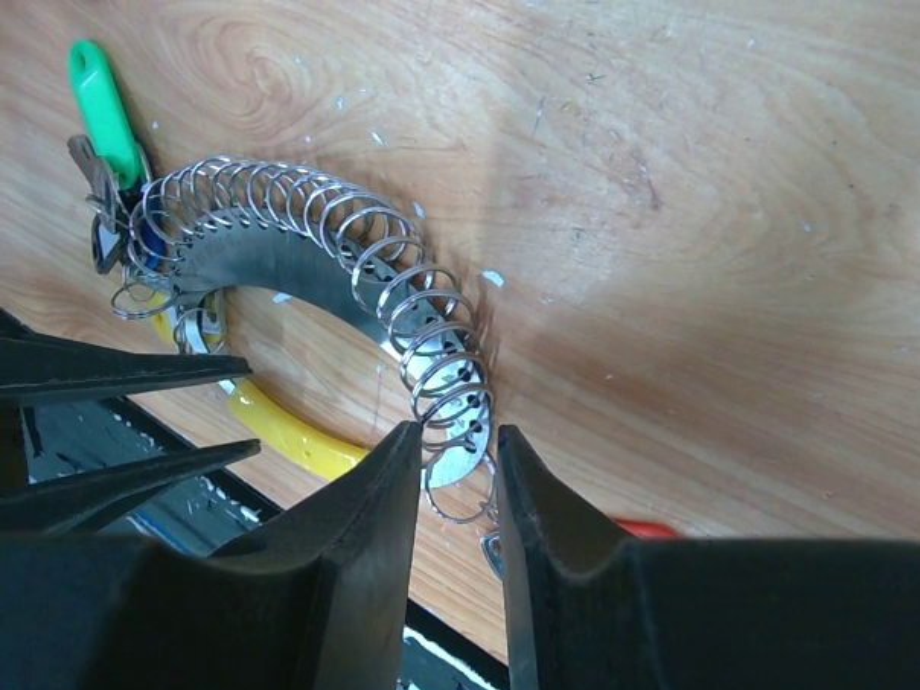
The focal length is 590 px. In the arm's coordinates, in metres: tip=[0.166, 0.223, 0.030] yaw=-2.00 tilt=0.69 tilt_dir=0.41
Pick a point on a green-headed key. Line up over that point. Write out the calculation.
Green-headed key: at (96, 93)
Where the gripper would land: (490, 411)
Offset right in the image: about -0.149 m
Offset up in the image: about 0.079 m
Image right, in the arm's axes = (cos(yaw), sin(yaw)) = (cos(-2.00), sin(-2.00)) = (-0.416, -0.909)
Image up, in the arm's axes = (-sin(yaw), cos(yaw)) = (0.909, -0.416)
Move = offset right * image right + offset up * image up = -0.149 * (-0.416, -0.909) + 0.079 * (0.909, -0.416) = (0.134, 0.103) m
Target = tip + move = (0.166, 0.223) + (0.134, 0.103) = (0.300, 0.326) m
Length of the move = sqrt(0.134^2 + 0.103^2) = 0.169 m
Already lined up (within 0.02 m)? 0.169 >= 0.02, so no
